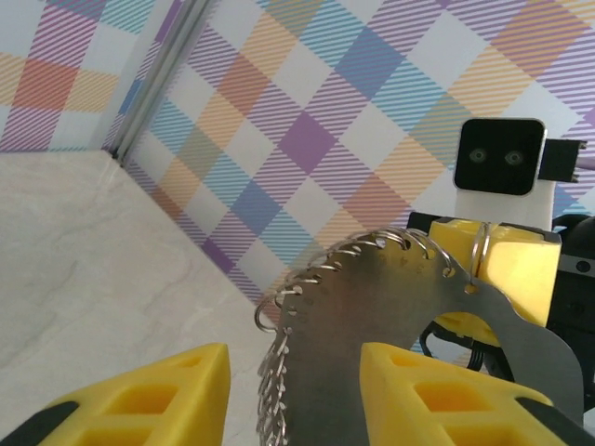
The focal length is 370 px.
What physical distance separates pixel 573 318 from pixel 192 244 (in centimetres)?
66.6

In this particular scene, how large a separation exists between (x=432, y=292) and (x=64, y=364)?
0.459 meters

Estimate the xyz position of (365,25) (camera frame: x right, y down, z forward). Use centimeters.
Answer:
(12.5, -33.9, 61.8)

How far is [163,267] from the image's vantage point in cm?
64.8

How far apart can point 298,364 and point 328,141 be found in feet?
1.957

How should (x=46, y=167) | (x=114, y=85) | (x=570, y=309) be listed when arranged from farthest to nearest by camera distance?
(x=114, y=85), (x=46, y=167), (x=570, y=309)

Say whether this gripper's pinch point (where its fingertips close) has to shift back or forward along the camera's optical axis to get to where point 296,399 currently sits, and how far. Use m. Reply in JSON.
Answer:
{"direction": "forward", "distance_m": 0.035}

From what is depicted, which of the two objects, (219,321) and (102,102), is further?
(102,102)

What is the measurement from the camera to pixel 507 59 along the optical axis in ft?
1.816

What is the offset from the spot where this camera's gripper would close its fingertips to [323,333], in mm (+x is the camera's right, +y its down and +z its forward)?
(10, 3, 35)

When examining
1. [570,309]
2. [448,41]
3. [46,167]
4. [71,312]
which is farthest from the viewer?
[46,167]

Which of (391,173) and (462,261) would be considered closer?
(462,261)

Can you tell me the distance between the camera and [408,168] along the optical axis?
0.642 meters

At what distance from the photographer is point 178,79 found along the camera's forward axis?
30.42 inches

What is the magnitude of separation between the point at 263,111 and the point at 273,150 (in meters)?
0.079

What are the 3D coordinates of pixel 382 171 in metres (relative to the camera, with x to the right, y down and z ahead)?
(0.163, -0.095, 0.660)

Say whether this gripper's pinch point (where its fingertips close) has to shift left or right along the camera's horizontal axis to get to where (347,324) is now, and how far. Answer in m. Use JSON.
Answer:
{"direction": "right", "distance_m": 0.019}

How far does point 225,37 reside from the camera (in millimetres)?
715

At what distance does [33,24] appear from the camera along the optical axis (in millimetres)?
521

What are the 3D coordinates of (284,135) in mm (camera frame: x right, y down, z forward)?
(-16, -174, 714)

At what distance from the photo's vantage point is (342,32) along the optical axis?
63.4cm

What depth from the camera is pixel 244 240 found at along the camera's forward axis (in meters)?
0.795

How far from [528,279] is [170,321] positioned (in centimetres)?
53.6

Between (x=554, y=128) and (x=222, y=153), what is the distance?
59.0cm

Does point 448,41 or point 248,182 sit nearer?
point 448,41

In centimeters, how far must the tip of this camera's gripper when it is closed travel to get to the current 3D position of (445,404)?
3.6

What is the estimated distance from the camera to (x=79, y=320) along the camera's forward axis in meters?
0.480
